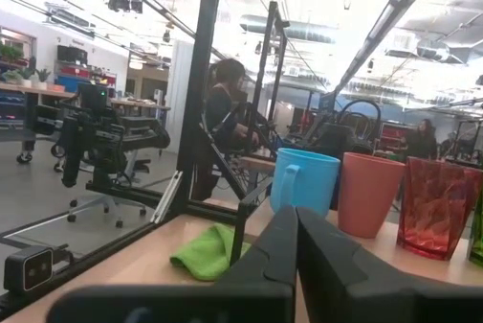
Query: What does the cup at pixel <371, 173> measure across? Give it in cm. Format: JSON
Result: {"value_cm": 6.9}
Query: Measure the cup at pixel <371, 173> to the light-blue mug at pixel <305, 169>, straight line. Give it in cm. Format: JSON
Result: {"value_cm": 8.4}
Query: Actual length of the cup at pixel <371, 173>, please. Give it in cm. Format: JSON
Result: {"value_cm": 10.7}
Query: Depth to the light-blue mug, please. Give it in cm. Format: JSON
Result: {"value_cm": 39.0}
